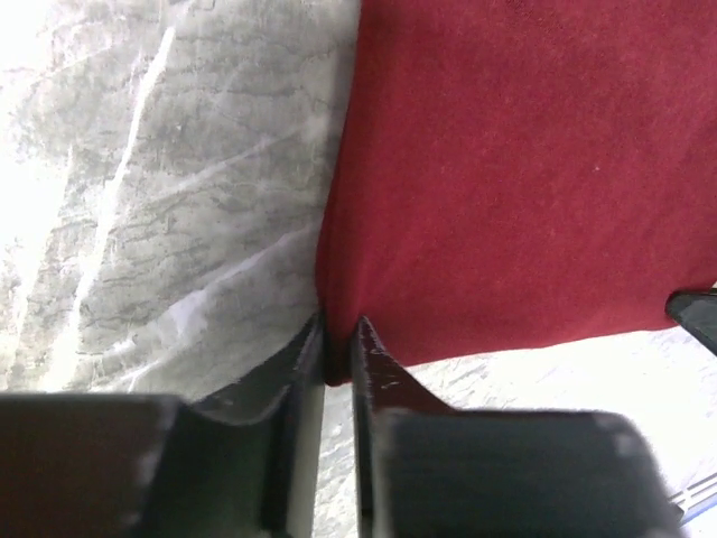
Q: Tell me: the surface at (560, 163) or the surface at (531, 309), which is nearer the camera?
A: The surface at (560, 163) is closest.
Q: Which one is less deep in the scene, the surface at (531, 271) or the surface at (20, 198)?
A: Looks like the surface at (20, 198).
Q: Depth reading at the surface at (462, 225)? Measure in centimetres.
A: It's roughly 15.6 centimeters from the lens.
